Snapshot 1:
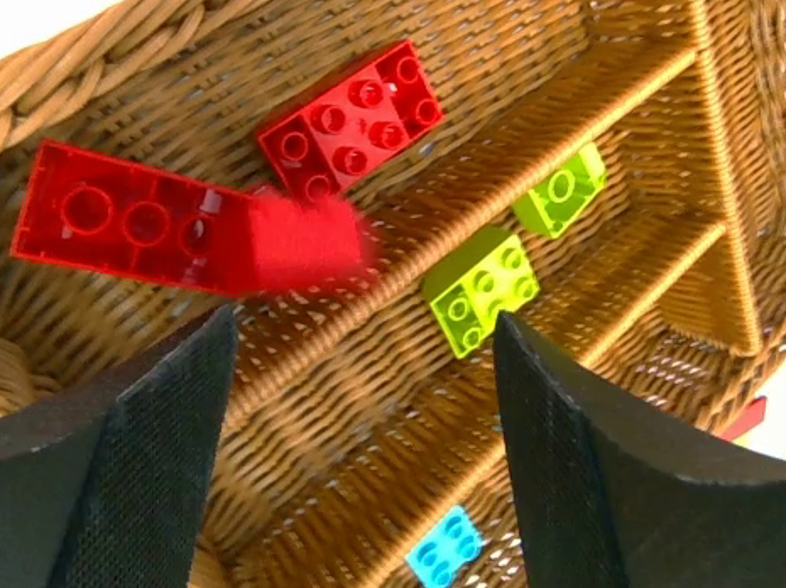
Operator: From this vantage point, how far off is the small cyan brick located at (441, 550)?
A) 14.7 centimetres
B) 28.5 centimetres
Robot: B
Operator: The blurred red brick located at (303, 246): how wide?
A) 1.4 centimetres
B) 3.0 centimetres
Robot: B
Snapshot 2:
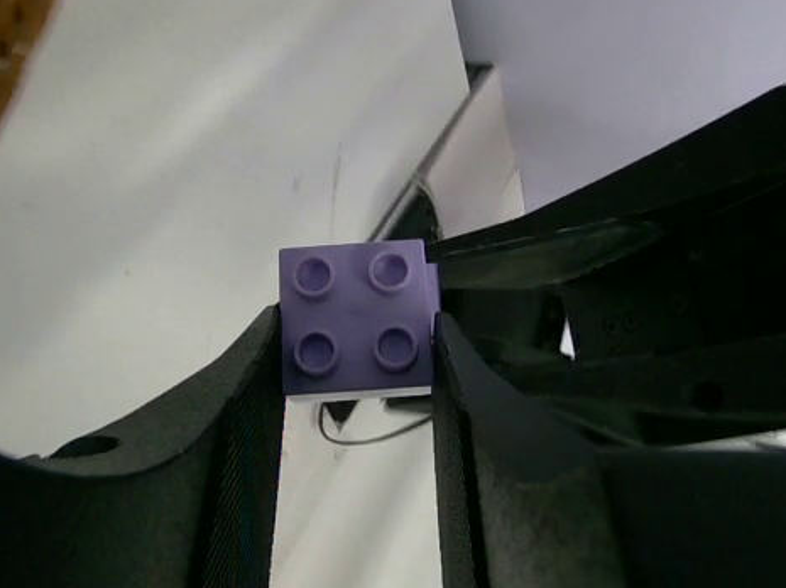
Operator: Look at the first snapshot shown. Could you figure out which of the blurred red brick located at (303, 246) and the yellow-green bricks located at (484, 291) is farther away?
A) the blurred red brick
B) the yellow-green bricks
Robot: B
